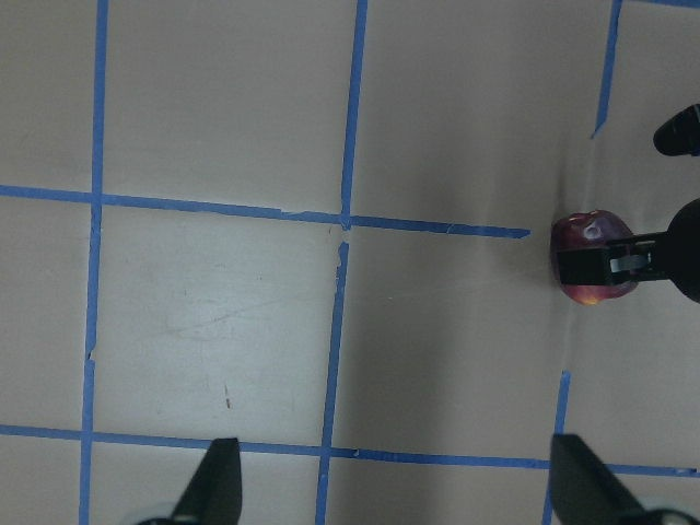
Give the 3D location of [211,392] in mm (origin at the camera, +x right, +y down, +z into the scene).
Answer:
(-142, 128, 510)

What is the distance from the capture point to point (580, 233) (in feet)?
1.511

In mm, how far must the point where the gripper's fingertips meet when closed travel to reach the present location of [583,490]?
57

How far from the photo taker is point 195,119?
1.578ft

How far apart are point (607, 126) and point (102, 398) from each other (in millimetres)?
568

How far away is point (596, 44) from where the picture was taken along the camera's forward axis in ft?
1.605

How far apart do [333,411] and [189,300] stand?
18.2 cm

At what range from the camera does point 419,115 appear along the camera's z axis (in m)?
0.489

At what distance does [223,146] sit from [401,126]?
172mm

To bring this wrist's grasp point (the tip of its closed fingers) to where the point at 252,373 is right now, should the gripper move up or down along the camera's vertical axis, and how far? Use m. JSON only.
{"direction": "down", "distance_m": 0.052}

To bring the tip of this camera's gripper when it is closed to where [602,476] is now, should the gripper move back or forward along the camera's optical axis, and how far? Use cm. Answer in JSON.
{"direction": "back", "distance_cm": 4.1}

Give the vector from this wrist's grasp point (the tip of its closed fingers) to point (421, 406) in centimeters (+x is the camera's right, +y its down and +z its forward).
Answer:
(5.8, 8.8, 36.0)

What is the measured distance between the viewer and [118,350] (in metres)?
0.502

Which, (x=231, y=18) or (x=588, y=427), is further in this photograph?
(x=588, y=427)

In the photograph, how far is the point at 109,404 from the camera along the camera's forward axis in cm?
50.7

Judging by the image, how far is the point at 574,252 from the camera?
0.444 metres

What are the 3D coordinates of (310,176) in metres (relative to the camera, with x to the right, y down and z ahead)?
(-0.041, -0.085, 0.491)

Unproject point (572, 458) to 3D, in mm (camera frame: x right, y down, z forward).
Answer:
(56, 50, 130)

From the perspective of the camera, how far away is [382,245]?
0.501 meters

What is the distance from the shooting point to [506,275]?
20.04 inches

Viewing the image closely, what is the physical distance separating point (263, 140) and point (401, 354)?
9.91 inches

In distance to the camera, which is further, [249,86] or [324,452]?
[324,452]

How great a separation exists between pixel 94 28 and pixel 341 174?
0.264 meters

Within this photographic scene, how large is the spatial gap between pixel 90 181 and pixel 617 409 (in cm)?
57.7
